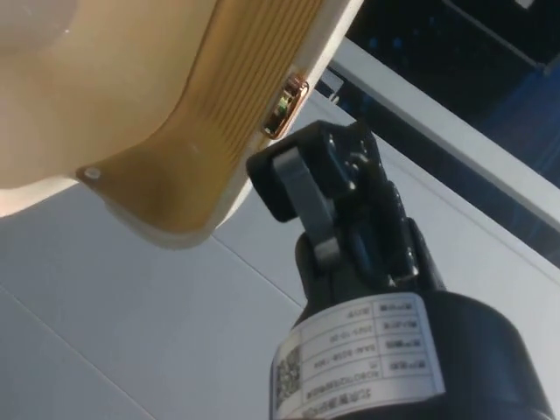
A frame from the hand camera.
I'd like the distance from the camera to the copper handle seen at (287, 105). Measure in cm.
approximately 32 centimeters
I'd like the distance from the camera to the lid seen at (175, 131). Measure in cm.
approximately 49 centimeters
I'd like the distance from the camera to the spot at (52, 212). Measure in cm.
approximately 131 centimeters
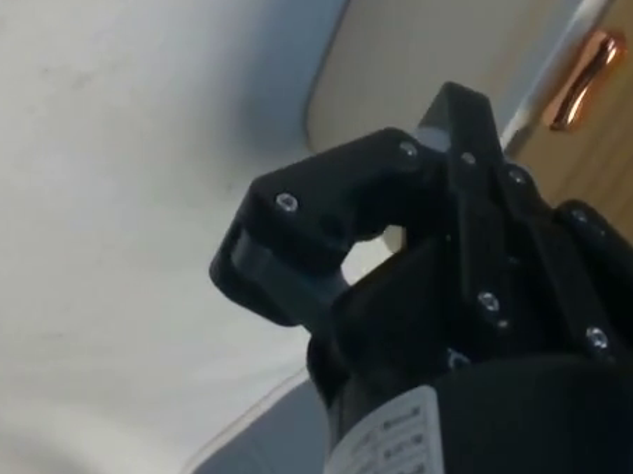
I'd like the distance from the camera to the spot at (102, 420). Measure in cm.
approximately 60 centimeters
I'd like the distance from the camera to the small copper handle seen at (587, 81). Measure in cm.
approximately 33 centimeters
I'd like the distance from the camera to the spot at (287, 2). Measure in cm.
approximately 42 centimeters
